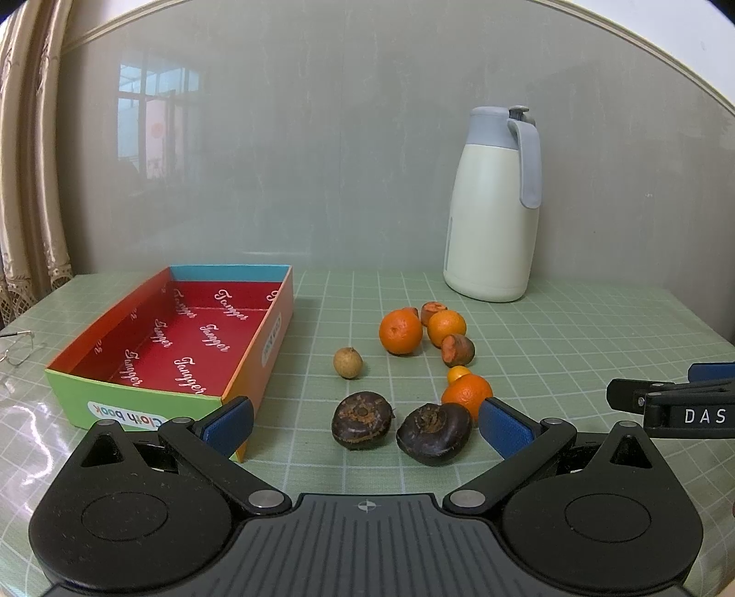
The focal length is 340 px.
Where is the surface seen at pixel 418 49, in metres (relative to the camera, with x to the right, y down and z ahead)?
(0.080, -0.416, 0.409)

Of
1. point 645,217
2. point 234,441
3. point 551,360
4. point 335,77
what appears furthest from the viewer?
point 645,217

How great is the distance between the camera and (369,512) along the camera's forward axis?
0.189 feet

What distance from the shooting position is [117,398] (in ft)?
0.573

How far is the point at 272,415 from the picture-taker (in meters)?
0.248

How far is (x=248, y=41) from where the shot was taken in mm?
398

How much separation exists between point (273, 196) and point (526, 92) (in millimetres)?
455

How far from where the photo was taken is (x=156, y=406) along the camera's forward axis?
17.6 centimetres

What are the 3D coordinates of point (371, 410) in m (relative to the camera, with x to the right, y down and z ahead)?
(0.003, 0.062, 0.222)

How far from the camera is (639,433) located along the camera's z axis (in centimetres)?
7.1

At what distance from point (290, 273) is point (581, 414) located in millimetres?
323

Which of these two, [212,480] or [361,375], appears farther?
[361,375]

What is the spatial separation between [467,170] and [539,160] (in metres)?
0.104

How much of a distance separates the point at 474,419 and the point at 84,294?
1.948 feet

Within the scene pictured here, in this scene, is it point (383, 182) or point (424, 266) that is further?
point (424, 266)

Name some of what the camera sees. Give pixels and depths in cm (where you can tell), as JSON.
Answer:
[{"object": "small kumquat", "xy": [458, 374]}, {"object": "cream thermos jug", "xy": [494, 207], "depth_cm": 39.5}, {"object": "tan longan", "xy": [348, 362], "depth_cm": 28.5}, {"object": "colourful open box", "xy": [169, 340], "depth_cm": 32.6}, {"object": "mandarin", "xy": [466, 395], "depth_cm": 23.0}]

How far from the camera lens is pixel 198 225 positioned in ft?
1.750

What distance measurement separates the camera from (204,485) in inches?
2.39
